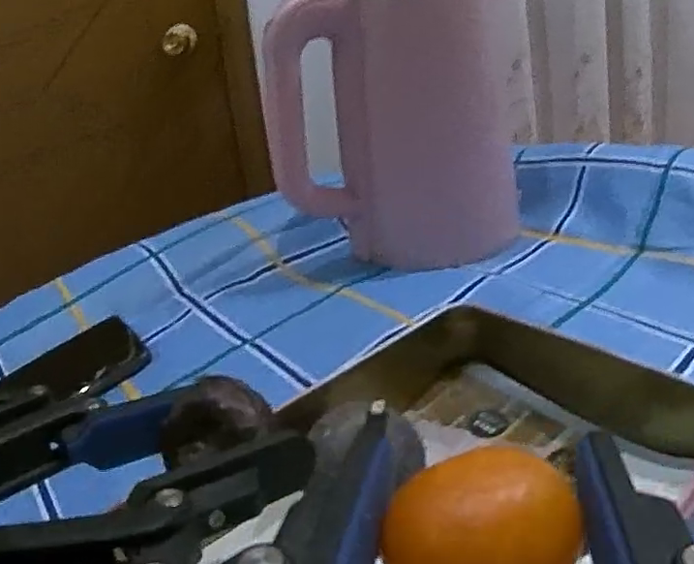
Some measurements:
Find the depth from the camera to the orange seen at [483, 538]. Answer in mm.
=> Looks like 92 mm.
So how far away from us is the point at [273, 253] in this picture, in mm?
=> 482 mm, roughly.
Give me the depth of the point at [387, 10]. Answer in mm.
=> The depth is 367 mm.
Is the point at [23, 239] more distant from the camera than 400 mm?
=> yep
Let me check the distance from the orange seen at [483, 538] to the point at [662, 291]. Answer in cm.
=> 30.8 cm or so.
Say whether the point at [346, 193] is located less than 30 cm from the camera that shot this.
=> nope
